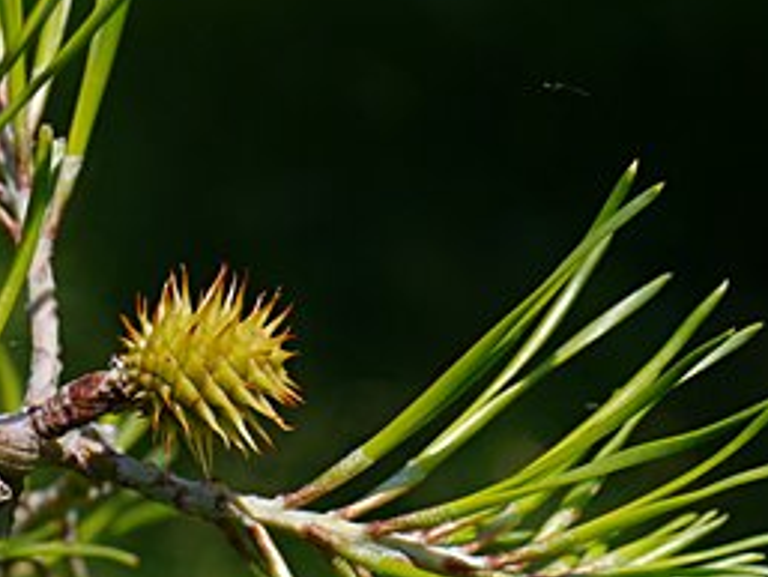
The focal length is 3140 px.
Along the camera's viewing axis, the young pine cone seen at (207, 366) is 32.8cm out.
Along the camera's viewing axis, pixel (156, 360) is 32.7cm out.
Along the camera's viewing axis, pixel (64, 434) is 33.5cm out.
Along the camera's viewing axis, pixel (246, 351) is 33.0cm out.
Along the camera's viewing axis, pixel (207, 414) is 32.8cm out.
